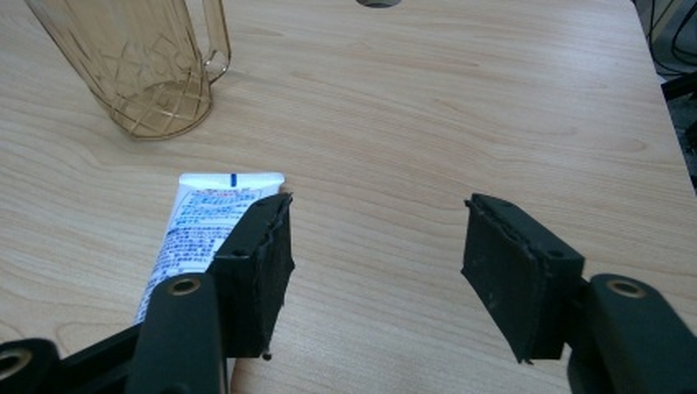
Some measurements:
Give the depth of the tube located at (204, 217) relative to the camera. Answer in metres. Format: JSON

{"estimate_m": 0.176}

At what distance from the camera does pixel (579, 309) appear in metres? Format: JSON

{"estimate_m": 0.068}

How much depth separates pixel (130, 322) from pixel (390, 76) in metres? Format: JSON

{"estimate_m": 0.119}

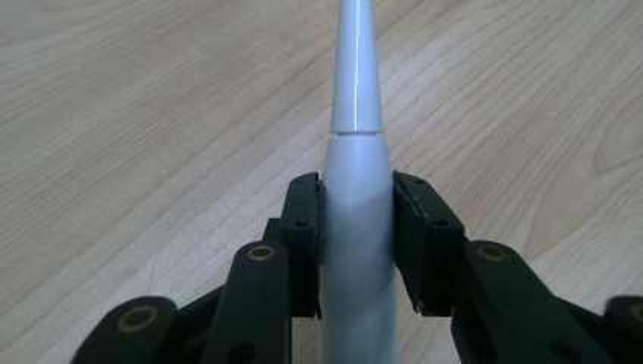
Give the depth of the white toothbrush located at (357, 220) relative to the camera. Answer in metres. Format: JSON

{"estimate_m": 0.091}

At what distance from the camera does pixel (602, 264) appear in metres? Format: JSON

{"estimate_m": 0.147}

